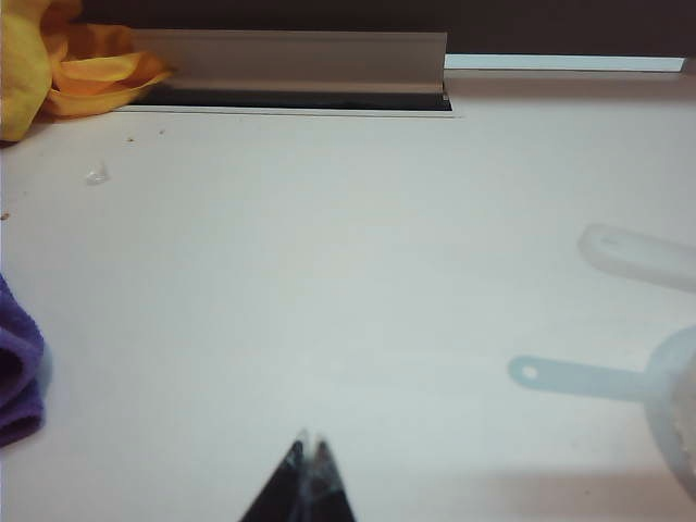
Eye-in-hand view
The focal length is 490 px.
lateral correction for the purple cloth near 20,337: left
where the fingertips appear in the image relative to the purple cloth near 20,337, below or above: below
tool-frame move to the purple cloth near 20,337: left by 0.162 m, down by 0.075 m and forward by 0.134 m
